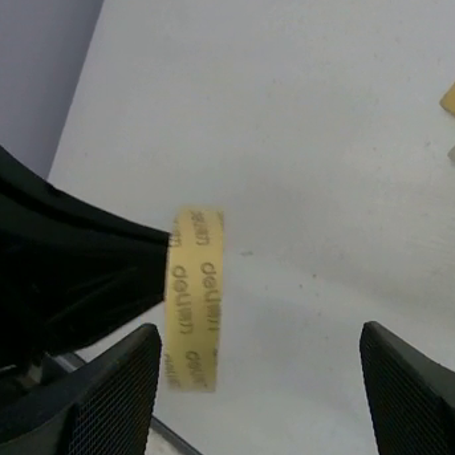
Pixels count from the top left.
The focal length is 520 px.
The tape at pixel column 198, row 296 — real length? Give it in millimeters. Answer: About 65 mm
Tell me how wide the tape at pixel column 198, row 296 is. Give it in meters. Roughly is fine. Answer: About 0.02 m
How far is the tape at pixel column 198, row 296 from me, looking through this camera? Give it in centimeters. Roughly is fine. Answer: About 17 cm
